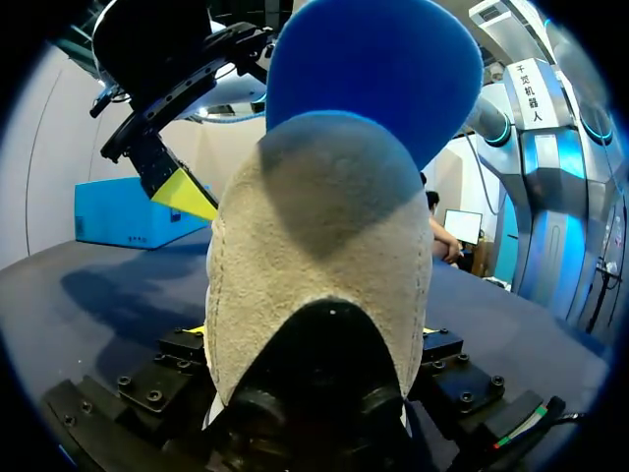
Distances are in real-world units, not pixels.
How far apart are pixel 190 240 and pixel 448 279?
1.803 feet

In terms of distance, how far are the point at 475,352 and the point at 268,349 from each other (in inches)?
7.08

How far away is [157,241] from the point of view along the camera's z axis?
32.5 centimetres

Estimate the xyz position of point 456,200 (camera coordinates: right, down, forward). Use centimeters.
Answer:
(211.3, -59.5, 248.5)

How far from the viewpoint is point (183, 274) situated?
0.771 ft

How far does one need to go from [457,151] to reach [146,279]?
3.849 m

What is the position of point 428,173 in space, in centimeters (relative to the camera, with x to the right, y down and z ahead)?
(144.3, -83.2, 219.7)

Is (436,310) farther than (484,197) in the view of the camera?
No

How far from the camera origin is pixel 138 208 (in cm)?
29.0

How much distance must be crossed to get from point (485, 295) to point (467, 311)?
9.3 cm

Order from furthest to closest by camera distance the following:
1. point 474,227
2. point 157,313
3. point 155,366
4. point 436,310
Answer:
1. point 474,227
2. point 436,310
3. point 157,313
4. point 155,366

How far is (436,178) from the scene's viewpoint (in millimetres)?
2257

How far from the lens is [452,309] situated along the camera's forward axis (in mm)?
202

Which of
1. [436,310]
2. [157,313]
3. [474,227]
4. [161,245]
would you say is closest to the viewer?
[157,313]

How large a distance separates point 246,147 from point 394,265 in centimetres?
257.7

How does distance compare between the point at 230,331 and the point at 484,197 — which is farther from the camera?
the point at 484,197

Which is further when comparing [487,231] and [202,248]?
[487,231]

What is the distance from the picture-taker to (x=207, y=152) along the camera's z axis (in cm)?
224.1

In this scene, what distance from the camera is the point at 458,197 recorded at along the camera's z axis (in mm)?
2504

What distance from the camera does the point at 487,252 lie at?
2.055 metres

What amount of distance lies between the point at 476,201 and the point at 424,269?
3348mm

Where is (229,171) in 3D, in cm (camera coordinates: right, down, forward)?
(-100.6, -83.4, 227.6)

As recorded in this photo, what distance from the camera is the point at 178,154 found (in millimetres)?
2035
